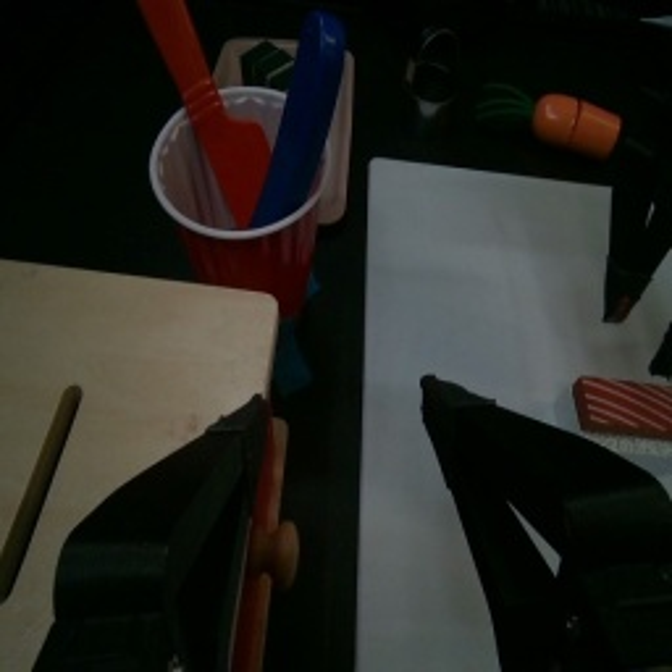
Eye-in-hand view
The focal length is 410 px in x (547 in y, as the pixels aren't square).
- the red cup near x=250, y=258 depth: 8.1 inches.
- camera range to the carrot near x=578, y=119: 14.3 inches.
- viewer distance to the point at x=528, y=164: 14.6 inches.
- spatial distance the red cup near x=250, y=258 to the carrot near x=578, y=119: 12.8 inches.
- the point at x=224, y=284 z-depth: 8.7 inches.
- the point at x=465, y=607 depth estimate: 8.4 inches.
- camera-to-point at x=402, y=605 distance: 8.4 inches.
